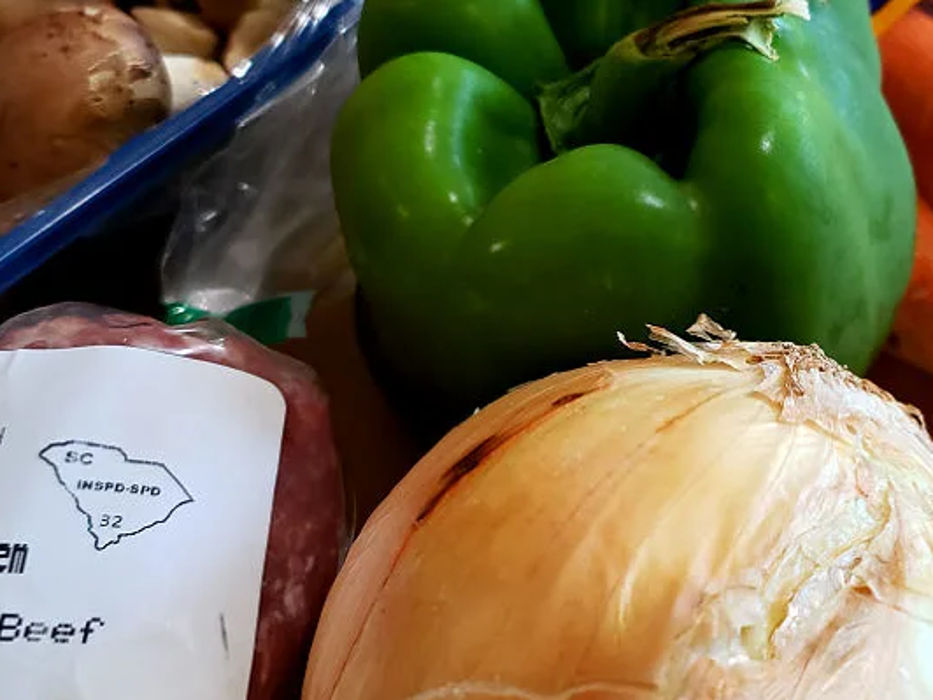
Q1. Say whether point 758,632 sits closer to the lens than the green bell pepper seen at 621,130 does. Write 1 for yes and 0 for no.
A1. 1

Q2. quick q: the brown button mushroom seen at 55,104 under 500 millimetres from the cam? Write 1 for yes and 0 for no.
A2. 1

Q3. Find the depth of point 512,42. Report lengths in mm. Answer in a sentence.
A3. From the viewpoint of this photo, point 512,42 is 325 millimetres away.

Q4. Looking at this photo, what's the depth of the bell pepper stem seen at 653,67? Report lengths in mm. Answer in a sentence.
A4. The depth of the bell pepper stem seen at 653,67 is 303 millimetres.

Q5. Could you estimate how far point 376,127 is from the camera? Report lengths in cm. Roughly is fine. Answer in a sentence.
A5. The range from the camera to point 376,127 is 31 centimetres.

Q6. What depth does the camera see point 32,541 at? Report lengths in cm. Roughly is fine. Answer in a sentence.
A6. The distance from the camera to point 32,541 is 26 centimetres.

